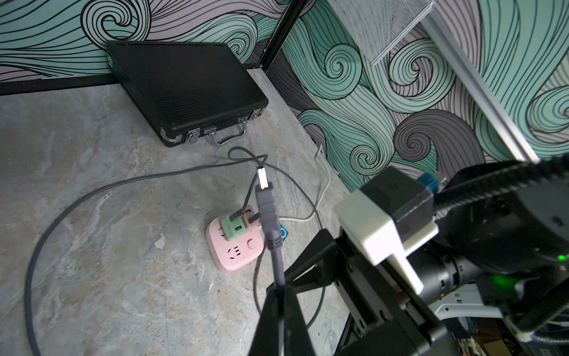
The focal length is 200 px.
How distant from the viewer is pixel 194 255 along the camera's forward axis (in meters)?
0.362

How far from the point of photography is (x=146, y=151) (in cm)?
38.9

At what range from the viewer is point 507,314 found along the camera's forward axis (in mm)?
182

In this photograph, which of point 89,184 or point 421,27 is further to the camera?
point 421,27

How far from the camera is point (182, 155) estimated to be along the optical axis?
42.5 cm

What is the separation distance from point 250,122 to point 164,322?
46.4cm

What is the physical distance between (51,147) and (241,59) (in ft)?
1.839

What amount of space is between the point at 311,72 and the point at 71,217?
2.318 ft

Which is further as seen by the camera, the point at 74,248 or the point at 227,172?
the point at 227,172

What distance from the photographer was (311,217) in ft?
1.822

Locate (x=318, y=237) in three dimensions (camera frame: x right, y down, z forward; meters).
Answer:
(0.038, 0.053, 0.200)

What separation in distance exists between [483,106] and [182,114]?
2.221 ft

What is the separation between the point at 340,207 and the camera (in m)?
0.126

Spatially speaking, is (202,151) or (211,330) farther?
(202,151)

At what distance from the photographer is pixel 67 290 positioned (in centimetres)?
26.2

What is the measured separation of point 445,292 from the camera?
0.555 feet

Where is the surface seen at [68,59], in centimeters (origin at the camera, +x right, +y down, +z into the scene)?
(-38.8, -20.9, 36.3)
